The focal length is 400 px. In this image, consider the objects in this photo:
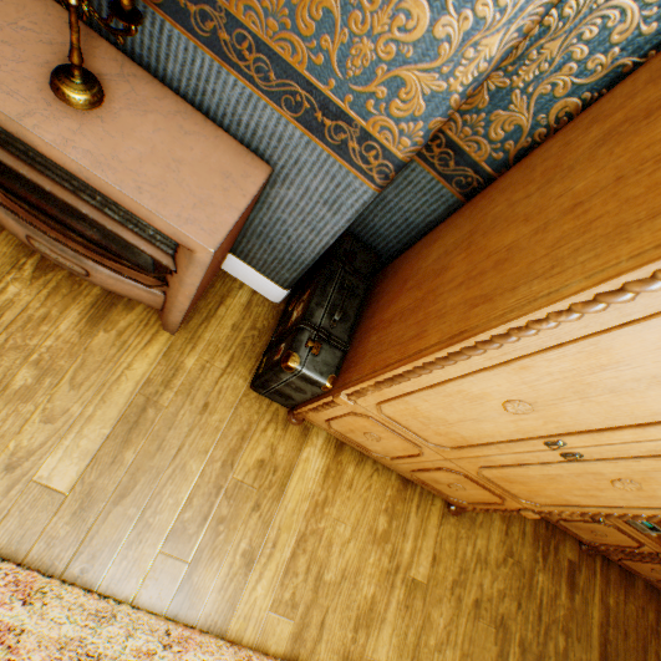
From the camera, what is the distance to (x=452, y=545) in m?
2.53

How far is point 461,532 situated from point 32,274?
2901 mm

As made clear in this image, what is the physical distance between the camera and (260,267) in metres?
2.29

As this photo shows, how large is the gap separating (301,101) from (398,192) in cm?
70

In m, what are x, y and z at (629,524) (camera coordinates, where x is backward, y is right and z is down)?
(-2.51, 1.93, 1.26)

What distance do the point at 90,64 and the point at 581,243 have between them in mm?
1671

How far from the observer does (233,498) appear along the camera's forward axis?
6.54ft

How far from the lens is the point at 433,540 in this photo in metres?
2.48

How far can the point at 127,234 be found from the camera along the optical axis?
1.62m

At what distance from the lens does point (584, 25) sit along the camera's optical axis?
1294mm

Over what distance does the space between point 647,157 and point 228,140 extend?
53.6 inches

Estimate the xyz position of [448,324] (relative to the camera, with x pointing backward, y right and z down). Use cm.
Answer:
(-134, 40, -2)

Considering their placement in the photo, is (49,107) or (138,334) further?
(138,334)

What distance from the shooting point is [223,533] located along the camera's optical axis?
1.92m

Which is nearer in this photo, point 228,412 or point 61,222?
point 61,222

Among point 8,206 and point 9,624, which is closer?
point 9,624

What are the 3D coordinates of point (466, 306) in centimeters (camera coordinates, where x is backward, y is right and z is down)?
(-131, 44, -7)

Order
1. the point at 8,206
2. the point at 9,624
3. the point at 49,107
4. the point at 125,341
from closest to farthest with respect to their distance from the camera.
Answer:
the point at 49,107, the point at 9,624, the point at 8,206, the point at 125,341

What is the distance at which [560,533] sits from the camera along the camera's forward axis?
306cm

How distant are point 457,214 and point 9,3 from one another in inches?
69.9

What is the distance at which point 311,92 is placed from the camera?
1.41m

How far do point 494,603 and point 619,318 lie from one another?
2473mm

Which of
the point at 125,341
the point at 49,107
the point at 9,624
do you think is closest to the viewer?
the point at 49,107
